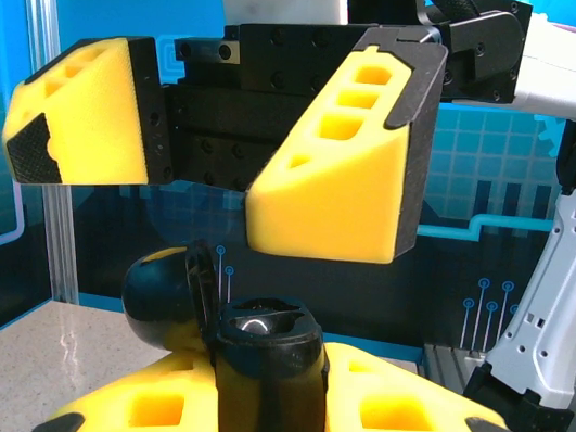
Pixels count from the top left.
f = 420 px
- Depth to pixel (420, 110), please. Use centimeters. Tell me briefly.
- The z-distance from the camera to pixel (420, 110) is 9.6cm.
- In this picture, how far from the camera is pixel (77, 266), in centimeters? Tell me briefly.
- Pixel (77, 266) lies at roughly 87.1cm from the camera.
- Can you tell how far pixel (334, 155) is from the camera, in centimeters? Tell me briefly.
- In camera coordinates, pixel (334, 155) has a depth of 8.9cm.
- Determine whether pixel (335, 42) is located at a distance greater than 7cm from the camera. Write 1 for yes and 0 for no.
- 1
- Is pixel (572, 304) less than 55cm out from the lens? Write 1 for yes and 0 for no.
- 1
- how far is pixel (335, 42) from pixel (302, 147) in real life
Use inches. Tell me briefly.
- The real-world distance between pixel (302, 147) and pixel (335, 42) is approximately 2.6in.
